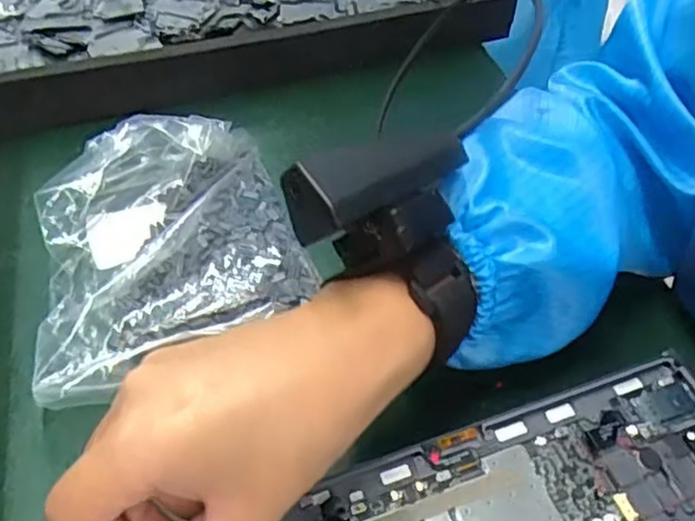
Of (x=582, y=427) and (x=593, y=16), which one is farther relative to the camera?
(x=593, y=16)

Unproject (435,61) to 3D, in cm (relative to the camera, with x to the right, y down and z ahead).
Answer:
(6.7, -15.3, 50.9)

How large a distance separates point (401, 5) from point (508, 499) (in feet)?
1.239

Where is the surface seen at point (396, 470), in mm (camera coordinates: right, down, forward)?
(21, 88, 280)

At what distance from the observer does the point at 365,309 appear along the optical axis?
0.241m

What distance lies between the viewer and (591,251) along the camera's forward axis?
0.277 m

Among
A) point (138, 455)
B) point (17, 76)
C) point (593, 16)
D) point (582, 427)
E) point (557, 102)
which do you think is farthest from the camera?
point (593, 16)

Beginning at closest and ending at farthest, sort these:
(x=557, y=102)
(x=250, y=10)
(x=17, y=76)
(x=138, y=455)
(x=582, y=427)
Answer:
(x=138, y=455)
(x=582, y=427)
(x=557, y=102)
(x=17, y=76)
(x=250, y=10)

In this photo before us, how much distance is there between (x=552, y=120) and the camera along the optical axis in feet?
1.016

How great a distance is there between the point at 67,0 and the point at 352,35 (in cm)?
22.9

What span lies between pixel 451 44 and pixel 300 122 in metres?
0.136

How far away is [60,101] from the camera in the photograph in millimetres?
451

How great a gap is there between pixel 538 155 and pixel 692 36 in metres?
0.082

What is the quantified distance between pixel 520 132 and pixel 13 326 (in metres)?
0.278

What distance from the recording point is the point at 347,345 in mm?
233

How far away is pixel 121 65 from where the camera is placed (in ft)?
1.472

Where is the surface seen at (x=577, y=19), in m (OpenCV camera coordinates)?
(0.277, -0.291, 0.799)

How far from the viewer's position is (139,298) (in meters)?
0.361

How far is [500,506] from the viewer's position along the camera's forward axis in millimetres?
267

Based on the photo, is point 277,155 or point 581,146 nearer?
point 581,146

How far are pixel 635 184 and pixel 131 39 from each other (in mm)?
360

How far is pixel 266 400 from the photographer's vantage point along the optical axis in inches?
8.62

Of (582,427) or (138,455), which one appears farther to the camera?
(582,427)
